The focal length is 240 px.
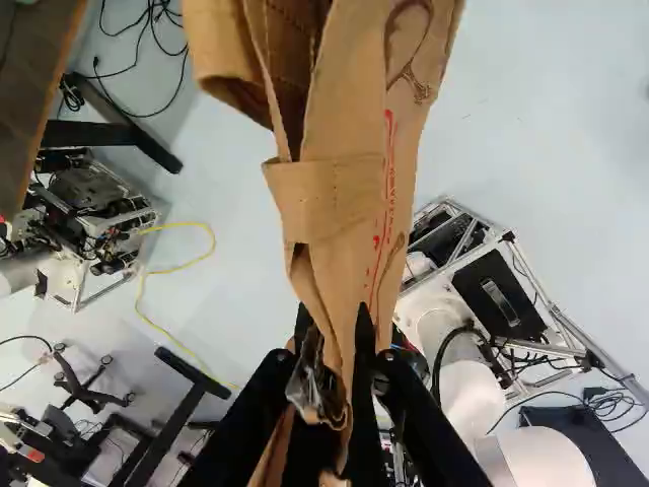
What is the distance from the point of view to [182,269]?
4.480 feet

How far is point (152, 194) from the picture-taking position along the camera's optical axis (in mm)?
1199

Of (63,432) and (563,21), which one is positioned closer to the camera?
(563,21)

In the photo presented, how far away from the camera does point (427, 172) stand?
1024mm

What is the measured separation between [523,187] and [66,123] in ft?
5.51

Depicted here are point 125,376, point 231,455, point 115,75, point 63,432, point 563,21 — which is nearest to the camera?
point 231,455

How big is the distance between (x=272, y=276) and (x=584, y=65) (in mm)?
1556

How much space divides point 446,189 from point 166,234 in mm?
1407

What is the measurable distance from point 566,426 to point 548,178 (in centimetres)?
149.5

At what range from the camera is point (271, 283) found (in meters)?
1.33

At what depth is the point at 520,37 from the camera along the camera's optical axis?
823 mm

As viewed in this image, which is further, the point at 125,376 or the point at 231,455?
the point at 125,376

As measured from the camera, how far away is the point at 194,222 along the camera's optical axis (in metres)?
1.24

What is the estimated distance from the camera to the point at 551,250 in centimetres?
107.6

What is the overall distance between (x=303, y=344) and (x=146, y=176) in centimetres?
143.6

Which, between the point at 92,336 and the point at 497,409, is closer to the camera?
the point at 497,409

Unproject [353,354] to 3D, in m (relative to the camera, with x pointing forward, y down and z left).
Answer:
(0.122, 0.050, -0.010)

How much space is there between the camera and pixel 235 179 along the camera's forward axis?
1.13m

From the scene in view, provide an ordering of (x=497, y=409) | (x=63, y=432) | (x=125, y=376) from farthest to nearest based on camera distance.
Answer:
(x=125, y=376), (x=63, y=432), (x=497, y=409)

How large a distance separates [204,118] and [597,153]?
5.310 feet

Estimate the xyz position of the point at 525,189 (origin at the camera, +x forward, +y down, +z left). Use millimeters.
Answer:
(1001, -273, -800)

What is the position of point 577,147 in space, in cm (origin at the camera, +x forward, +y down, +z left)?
(92.6, -42.2, -95.8)

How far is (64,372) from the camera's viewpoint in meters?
1.73
